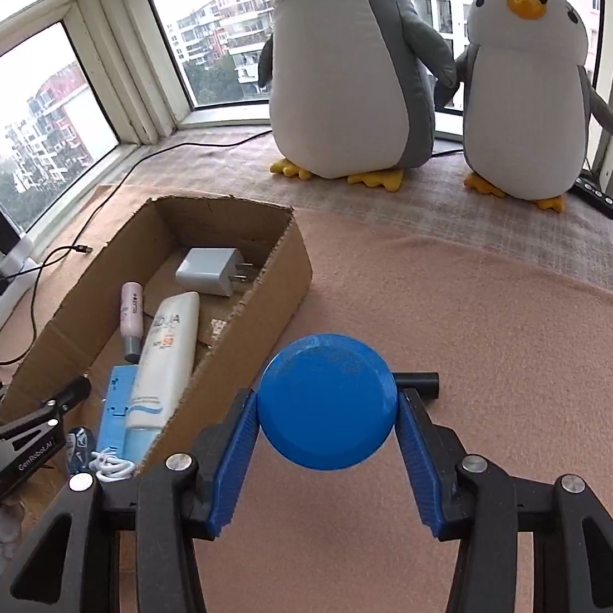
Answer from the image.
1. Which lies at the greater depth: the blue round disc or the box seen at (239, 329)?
The more distant is the box.
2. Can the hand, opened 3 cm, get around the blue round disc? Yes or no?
No.
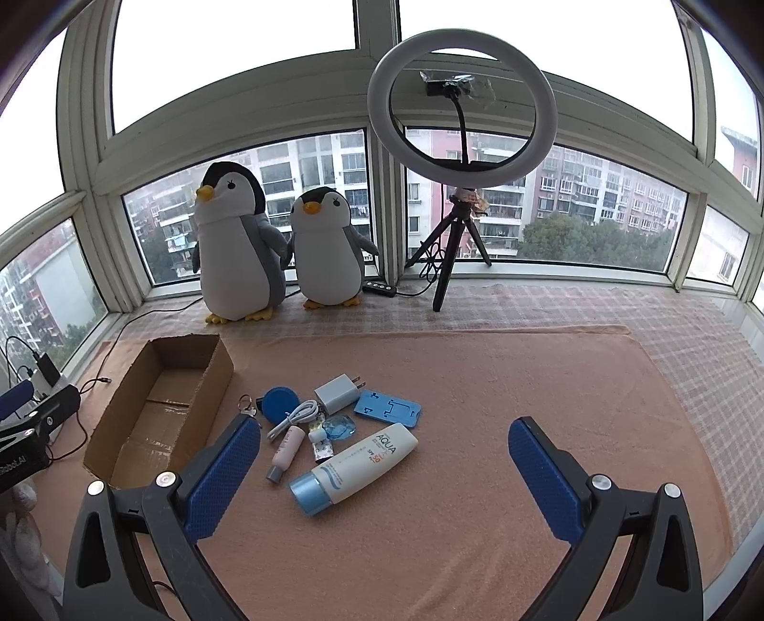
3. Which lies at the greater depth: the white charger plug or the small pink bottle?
The more distant is the white charger plug.
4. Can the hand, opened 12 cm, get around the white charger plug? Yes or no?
Yes.
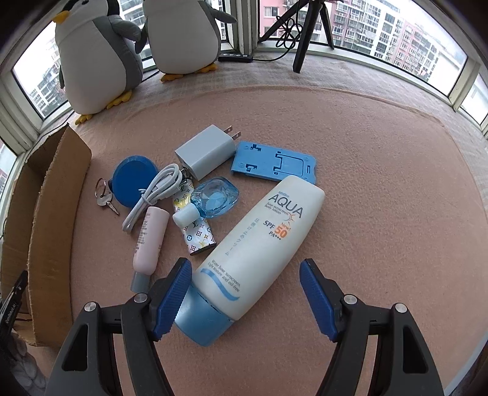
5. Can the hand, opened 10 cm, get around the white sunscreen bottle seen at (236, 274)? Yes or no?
Yes.
